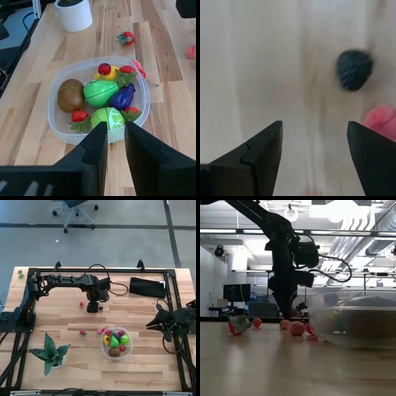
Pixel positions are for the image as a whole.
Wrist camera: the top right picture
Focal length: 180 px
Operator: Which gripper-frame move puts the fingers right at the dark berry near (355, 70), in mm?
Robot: 22mm to the right; 35mm up; 12mm forward.
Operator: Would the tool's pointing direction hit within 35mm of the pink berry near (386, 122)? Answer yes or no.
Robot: No.
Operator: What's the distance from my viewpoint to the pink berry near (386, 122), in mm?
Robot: Approx. 120mm.
